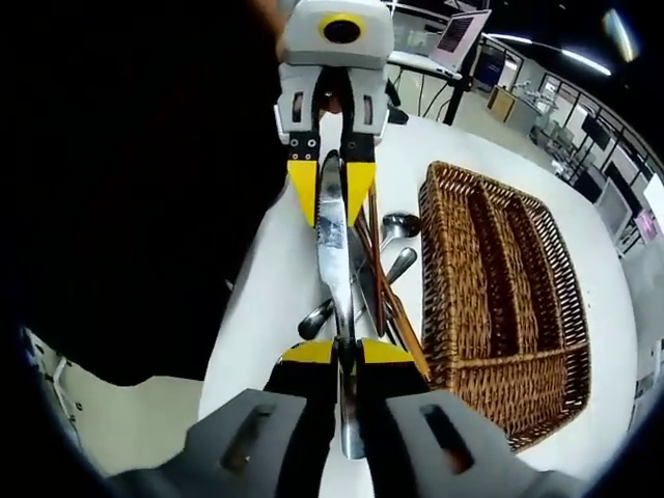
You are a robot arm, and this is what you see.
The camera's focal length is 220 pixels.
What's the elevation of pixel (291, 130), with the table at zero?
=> 13.6cm
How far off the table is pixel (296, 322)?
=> 0.0cm
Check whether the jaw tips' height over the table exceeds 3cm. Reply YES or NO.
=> YES
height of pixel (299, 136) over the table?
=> 13.3cm
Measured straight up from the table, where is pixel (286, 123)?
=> 14.0cm
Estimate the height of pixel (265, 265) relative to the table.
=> 0.0cm
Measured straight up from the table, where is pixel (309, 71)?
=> 17.1cm
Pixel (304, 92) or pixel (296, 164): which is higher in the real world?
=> pixel (304, 92)
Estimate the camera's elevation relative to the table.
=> 20.4cm
